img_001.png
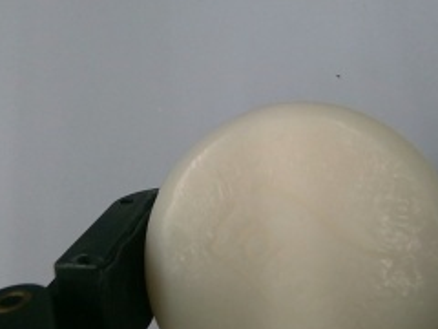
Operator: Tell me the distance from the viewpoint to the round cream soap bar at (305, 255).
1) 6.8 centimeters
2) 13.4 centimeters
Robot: 1) 6.8 centimeters
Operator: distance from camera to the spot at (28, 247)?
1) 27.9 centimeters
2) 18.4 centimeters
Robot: 2) 18.4 centimeters
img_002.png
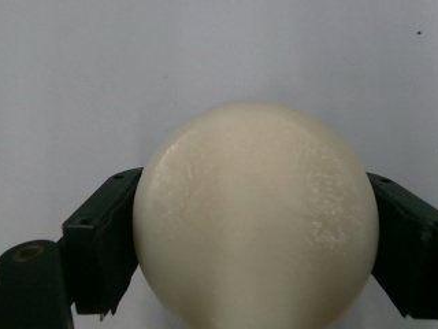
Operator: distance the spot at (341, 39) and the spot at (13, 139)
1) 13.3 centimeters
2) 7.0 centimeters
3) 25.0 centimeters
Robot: 1) 13.3 centimeters
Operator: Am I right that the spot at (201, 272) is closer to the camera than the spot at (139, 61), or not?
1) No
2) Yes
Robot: 2) Yes
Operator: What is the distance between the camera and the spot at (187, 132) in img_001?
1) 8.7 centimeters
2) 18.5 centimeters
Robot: 2) 18.5 centimeters
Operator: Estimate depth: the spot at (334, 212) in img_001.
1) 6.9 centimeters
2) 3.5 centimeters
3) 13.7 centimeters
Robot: 1) 6.9 centimeters
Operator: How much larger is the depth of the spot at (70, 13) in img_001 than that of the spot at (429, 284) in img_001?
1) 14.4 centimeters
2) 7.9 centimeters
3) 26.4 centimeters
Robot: 1) 14.4 centimeters
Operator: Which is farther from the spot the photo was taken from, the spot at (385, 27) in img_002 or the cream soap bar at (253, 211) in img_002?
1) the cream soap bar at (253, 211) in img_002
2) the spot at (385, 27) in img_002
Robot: 2) the spot at (385, 27) in img_002
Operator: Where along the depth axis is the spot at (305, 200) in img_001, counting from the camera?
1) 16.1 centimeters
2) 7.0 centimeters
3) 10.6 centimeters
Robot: 2) 7.0 centimeters
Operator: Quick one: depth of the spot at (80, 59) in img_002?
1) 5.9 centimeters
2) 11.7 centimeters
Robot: 2) 11.7 centimeters
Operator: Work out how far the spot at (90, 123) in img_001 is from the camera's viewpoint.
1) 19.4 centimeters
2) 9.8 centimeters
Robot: 1) 19.4 centimeters
